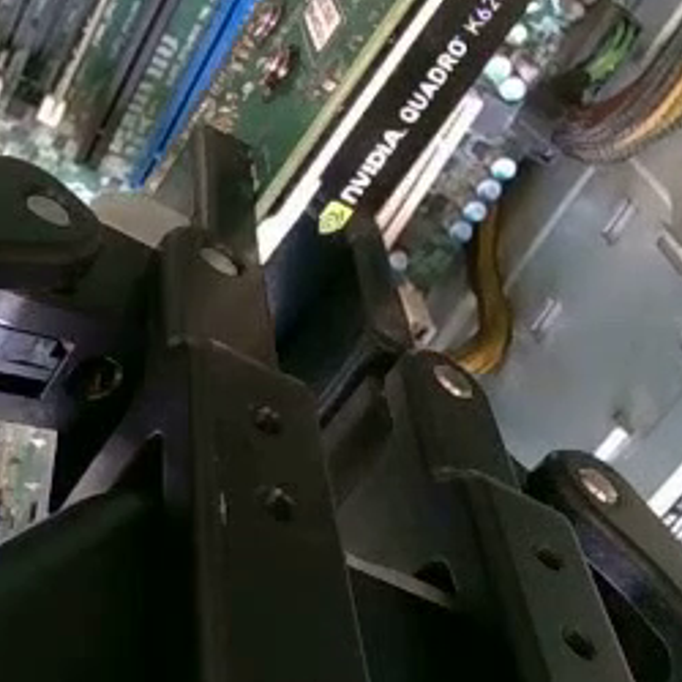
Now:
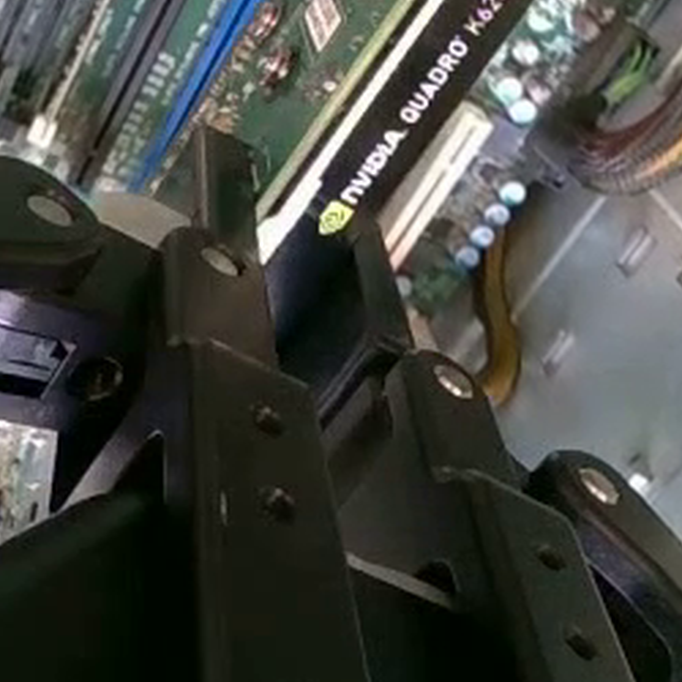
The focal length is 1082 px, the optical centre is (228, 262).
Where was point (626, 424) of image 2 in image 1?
[608, 383]
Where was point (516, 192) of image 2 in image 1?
[507, 167]
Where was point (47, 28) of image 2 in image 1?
[56, 12]
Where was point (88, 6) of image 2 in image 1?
out of view
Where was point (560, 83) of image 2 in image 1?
[548, 61]
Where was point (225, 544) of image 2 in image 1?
on the gripper
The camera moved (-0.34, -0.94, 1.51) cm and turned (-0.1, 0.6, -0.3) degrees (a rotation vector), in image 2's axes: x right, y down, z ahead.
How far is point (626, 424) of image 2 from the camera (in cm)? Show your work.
Match in image 1: (608, 383)
Lens distortion: small
Without the rotation = (608, 383) rotated by (0.1, -0.6, 0.3) degrees = (595, 383)
Parallax in y = 383 - 424 = -41 px
Pixels from centre = 383 - 262 = 121 px
Depth = (focal length * move down - pixels from centre * move ahead) / parallax = (1082 * (-0.94) - 121 * 1.51) / (-41) = (-1017.08 - 182.71) / (-41) = -1199.79 / (-41) = 29.3 cm
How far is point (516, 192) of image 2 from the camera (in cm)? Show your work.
Match in image 1: (507, 167)
Lens distortion: small
Without the rotation = (507, 167) rotated by (0.1, -0.6, 0.3) degrees = (495, 167)
Parallax in y = 167 - 192 = -25 px
Pixels from centre = 167 - 262 = -95 px
Depth = (focal length * move down - pixels from centre * move ahead) / parallax = (1082 * (-0.94) - (-95) * 1.51) / (-25) = (-1017.08 - (-143.45)) / (-25) = -873.63 / (-25) = 34.9 cm
